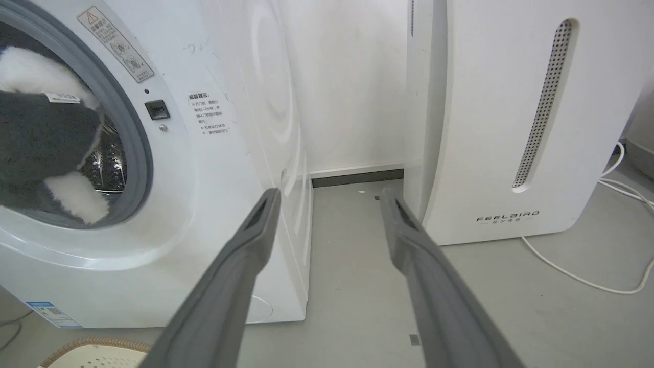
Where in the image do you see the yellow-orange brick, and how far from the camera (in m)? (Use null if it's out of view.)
null
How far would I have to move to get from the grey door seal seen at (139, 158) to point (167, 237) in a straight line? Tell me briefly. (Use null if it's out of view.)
My estimate is 0.145 m.
